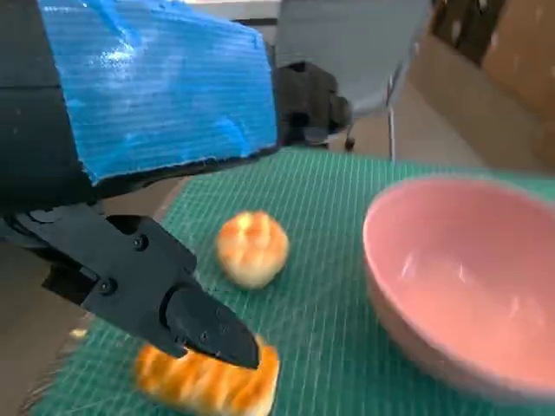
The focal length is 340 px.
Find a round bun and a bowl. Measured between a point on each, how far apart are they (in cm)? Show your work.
Round bun: at (251, 249), depth ≈ 33.0 cm
Bowl: at (460, 277), depth ≈ 33.6 cm
Difference across the image ≈ 20.8 cm
Depth difference = 33.6 - 33.0 = 0.6 cm
Total distance = √(difference across the image² + depth difference²) = √(20.8² + 0.6²) = 20.8 cm
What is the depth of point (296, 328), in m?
0.314
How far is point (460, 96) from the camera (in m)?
2.046
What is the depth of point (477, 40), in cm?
222.2
